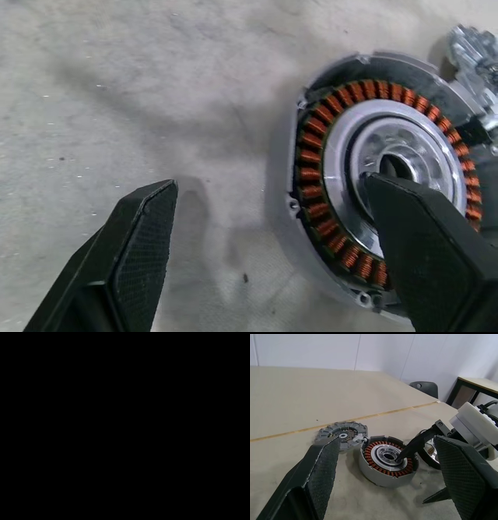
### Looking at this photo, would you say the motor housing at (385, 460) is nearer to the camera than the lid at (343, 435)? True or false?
true

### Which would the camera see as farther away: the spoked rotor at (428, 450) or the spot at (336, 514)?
spoked rotor at (428, 450)

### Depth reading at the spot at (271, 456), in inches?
7.7

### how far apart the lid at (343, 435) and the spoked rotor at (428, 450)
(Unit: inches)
5.8

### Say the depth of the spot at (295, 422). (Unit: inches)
10.5

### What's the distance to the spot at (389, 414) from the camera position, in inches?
15.4

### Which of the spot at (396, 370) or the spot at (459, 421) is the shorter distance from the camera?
spot at (459, 421)

